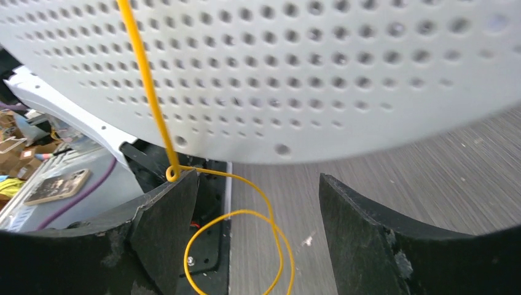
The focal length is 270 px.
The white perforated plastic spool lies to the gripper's right.
